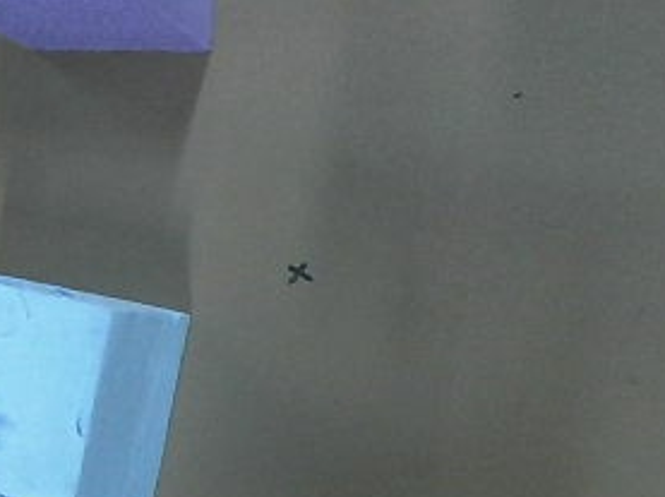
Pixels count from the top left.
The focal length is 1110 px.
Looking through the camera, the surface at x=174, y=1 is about 12.5 inches away.
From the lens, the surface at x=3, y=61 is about 14.3 inches away.
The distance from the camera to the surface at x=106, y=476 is 12.0 inches.
